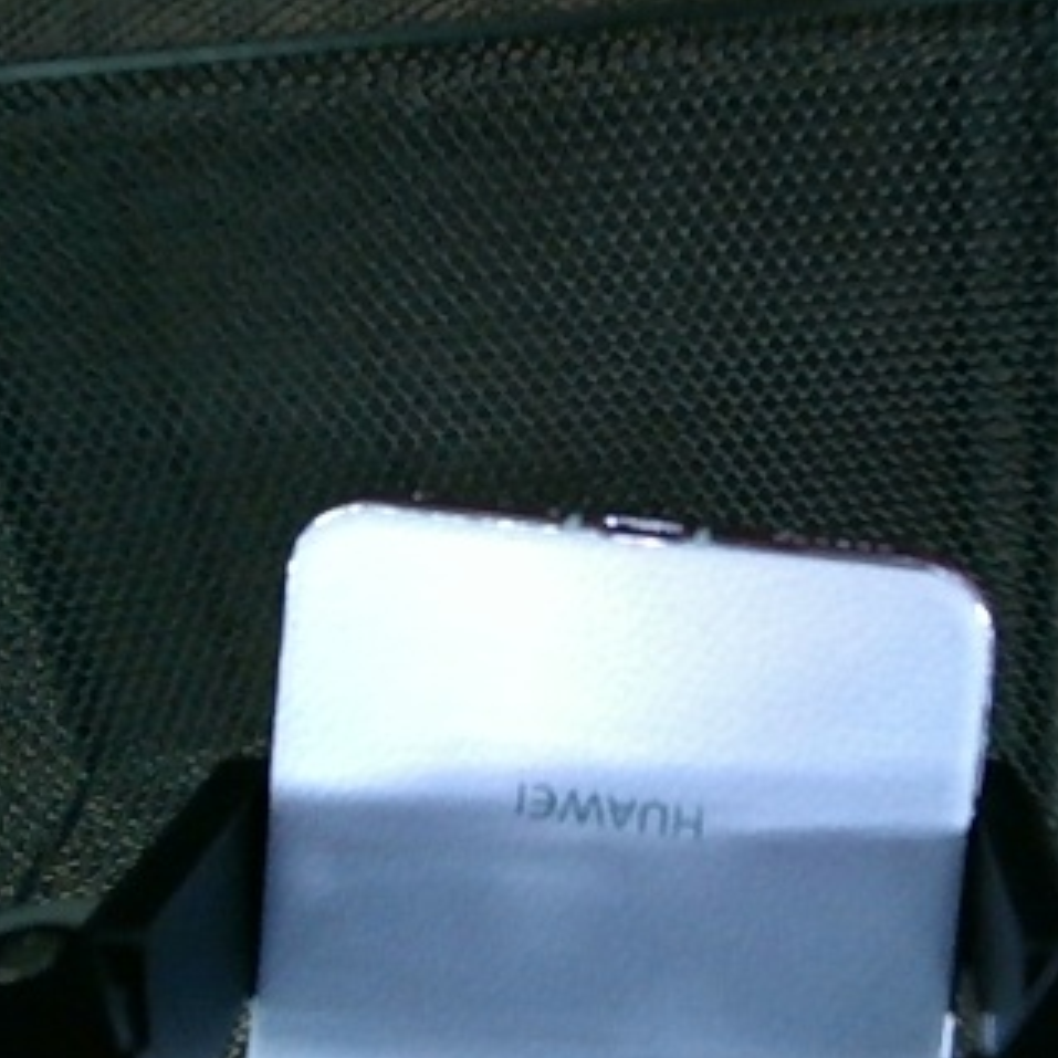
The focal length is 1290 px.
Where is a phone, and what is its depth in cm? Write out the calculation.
Location: (625, 781)
Opposite edges: (271, 810), (959, 862)
Size in pixels = sqrt((959 - 271)^2 + (862 - 810)^2) = 690 px
Real size ≈ 7.2 cm
Depth = focal length * real size / size in pixels = 1290 * 7.2 / 690 = 13.5 cm
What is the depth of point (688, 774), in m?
0.133
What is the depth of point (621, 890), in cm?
13.3
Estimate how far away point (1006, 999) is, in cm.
12.0
